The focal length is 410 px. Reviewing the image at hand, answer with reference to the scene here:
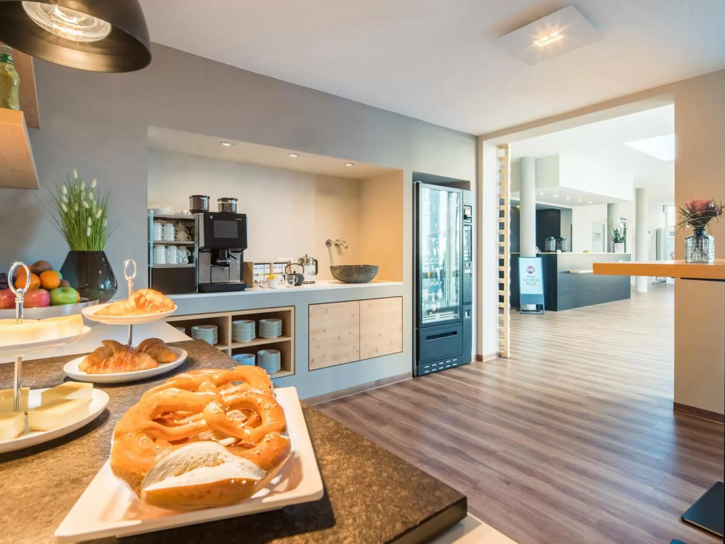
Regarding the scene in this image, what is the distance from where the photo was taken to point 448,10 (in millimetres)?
2224

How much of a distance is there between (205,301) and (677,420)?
11.6ft

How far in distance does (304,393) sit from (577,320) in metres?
5.89

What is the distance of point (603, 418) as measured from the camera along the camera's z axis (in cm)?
302

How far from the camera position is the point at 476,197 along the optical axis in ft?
15.3

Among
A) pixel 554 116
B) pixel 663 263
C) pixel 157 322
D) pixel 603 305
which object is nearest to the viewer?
pixel 663 263

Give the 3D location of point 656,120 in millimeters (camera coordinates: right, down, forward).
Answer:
(3718, -1907, 5064)

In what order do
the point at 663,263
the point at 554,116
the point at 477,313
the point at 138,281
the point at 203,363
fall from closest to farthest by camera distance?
the point at 203,363 → the point at 663,263 → the point at 138,281 → the point at 554,116 → the point at 477,313

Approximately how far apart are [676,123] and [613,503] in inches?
112

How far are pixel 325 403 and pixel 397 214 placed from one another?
1886 mm

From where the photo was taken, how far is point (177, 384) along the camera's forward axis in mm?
692

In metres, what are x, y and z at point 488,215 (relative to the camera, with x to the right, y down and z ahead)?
(1.46, -0.65, 4.71)

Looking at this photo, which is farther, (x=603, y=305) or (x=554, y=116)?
(x=603, y=305)

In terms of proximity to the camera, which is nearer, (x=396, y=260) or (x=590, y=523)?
(x=590, y=523)

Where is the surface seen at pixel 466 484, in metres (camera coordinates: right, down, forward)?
(0.56, 1.14, 2.19)

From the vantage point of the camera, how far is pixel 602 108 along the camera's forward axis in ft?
11.7

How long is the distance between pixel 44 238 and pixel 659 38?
3.83m

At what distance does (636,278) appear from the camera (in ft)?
42.3

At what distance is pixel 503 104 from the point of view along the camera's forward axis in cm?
362

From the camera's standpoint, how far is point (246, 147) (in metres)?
3.19

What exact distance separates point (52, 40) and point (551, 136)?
6279mm

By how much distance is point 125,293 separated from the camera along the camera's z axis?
8.62ft
